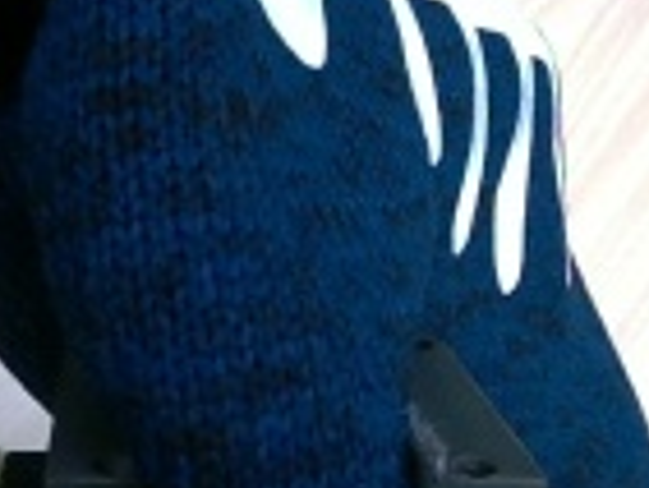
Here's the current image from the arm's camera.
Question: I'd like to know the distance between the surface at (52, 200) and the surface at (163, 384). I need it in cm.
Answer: 1.8

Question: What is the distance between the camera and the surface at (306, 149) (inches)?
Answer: 3.7

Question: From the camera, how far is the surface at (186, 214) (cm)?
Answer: 8.1

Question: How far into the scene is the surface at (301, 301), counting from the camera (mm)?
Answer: 83

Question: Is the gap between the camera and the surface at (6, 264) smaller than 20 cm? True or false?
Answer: True

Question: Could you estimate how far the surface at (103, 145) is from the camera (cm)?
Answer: 8.1

